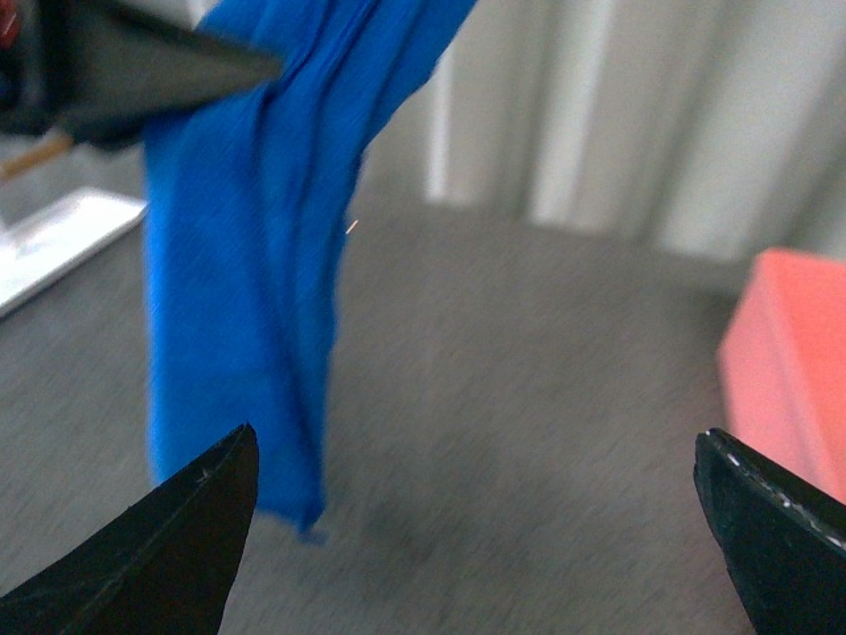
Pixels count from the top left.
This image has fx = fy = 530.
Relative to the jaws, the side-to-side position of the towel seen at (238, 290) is 6.8cm left.
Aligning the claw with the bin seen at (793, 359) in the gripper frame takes 22.3cm right and 11.3cm down.
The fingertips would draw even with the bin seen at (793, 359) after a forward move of 19.7cm.
